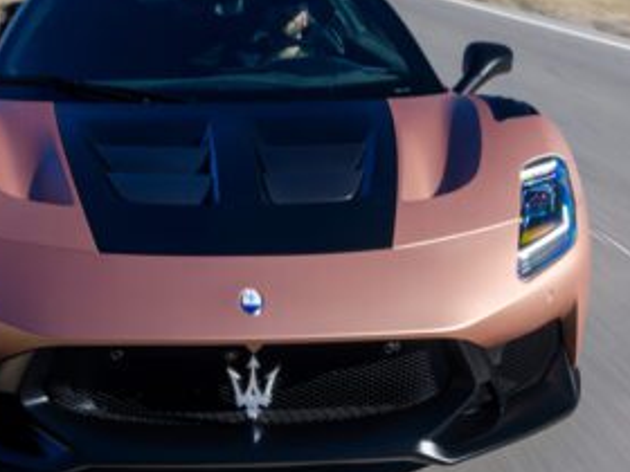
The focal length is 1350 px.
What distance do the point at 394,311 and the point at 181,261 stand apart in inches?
20.2

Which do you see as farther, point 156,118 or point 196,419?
point 156,118

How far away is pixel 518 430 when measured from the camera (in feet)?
10.9

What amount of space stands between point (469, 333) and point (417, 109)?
44.8 inches

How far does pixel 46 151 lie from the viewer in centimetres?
370

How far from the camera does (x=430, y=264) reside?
10.9ft

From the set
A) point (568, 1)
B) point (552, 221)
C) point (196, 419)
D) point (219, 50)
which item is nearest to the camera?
point (196, 419)

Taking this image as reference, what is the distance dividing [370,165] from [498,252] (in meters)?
0.49

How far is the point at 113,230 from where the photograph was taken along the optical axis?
326cm

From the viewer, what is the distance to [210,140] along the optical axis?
380 cm

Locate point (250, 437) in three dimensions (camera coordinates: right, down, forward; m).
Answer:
(-0.15, 0.46, 3.09)

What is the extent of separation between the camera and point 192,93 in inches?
172

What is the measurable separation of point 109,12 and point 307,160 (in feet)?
4.49

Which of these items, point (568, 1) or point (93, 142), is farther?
point (568, 1)

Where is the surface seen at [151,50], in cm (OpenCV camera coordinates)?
(-56, -64, 461)

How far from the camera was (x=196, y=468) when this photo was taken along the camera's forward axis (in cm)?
302

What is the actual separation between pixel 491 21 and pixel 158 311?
48.4 feet

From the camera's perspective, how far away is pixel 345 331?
3.10 m

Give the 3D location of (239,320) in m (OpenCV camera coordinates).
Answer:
(-0.17, 0.19, 3.05)

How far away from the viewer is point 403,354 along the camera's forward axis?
323cm

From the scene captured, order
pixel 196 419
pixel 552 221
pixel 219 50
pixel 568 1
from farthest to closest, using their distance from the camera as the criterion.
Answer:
1. pixel 568 1
2. pixel 219 50
3. pixel 552 221
4. pixel 196 419

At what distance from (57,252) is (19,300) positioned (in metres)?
0.16
